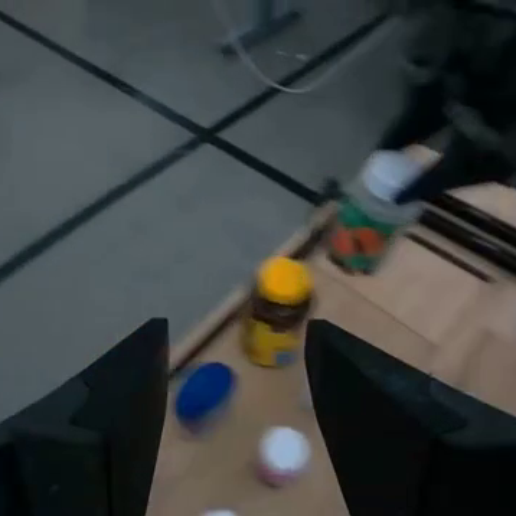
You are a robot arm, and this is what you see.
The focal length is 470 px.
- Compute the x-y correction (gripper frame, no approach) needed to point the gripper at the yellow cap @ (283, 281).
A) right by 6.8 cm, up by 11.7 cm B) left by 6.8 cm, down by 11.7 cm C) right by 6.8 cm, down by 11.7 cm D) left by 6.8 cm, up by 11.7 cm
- C
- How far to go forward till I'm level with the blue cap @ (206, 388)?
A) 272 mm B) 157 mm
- A
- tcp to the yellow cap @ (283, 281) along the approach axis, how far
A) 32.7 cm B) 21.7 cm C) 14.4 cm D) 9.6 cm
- A
